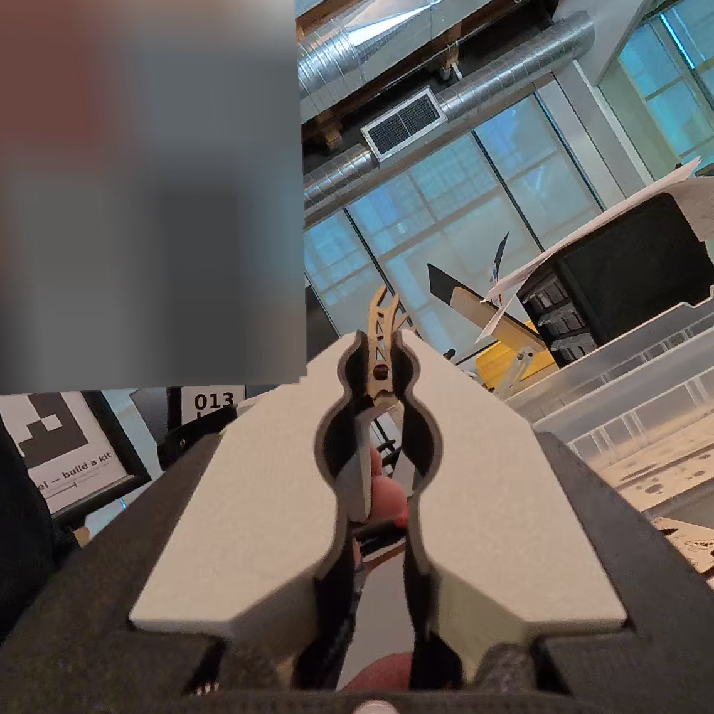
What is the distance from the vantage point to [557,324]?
0.78 meters

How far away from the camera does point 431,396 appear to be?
0.10 m

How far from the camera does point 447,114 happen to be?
4.43 m

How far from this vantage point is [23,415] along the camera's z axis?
2.315ft

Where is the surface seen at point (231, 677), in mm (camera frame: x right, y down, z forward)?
(-14, 37, 56)

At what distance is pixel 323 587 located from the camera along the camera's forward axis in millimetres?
69

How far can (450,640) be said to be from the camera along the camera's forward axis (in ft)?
0.24

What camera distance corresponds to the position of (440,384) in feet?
0.35

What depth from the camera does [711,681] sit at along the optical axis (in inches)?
2.10

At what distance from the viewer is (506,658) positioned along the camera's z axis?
0.184 ft
